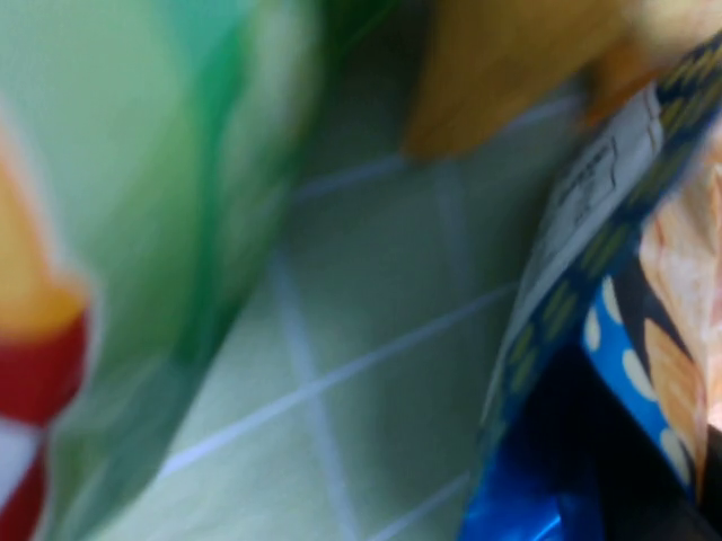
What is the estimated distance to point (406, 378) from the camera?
0.167m

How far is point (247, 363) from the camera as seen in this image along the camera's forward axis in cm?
14.3

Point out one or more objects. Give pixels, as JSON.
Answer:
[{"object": "green bag", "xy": [125, 225]}]

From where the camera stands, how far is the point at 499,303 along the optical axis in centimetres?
18.2

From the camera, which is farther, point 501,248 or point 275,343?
point 501,248

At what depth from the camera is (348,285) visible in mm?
156

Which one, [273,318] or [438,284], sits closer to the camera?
[273,318]

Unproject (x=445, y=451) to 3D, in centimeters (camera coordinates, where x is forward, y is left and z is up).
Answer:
(17.5, -2.3, -4.4)

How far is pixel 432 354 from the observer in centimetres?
17.1

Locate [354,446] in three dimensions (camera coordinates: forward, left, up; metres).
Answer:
(0.159, 0.000, -0.039)

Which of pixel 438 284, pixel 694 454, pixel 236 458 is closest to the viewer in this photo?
pixel 694 454

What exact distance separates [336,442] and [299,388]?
0.017 metres

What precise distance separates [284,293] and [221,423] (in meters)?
0.030

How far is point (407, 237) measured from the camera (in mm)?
164

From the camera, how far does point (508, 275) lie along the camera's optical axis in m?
0.183

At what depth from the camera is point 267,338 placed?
14.5 cm
